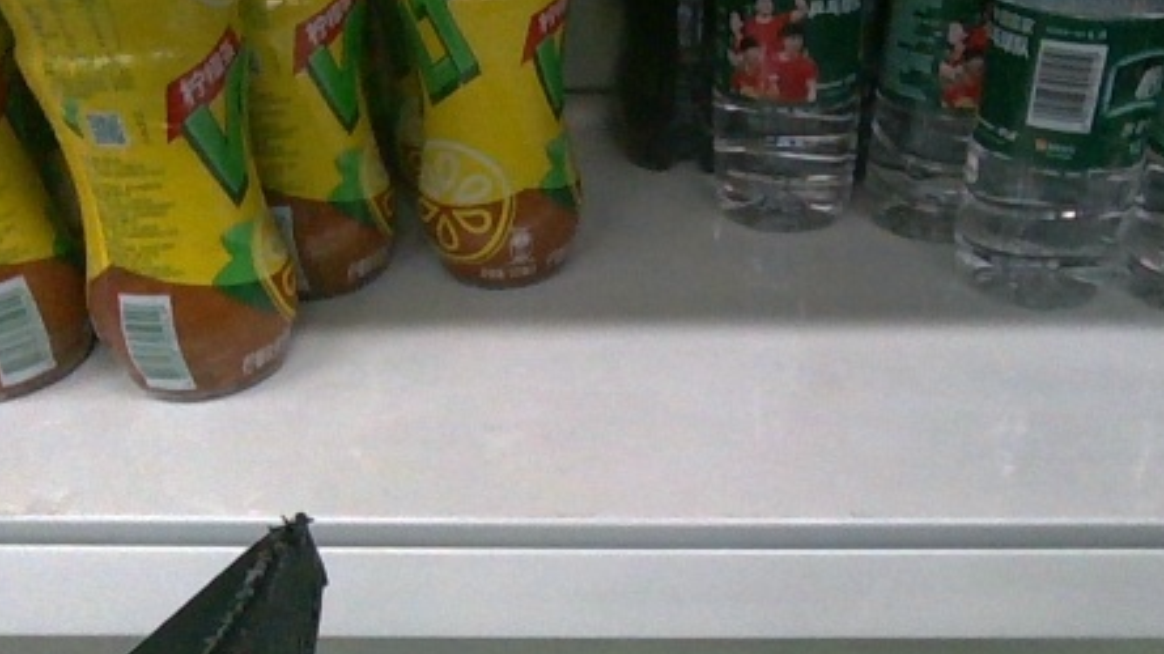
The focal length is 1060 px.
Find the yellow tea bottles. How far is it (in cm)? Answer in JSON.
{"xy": [160, 71], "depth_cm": 30.2}
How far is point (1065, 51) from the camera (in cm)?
36.6
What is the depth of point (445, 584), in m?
0.310
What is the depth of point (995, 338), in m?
0.402
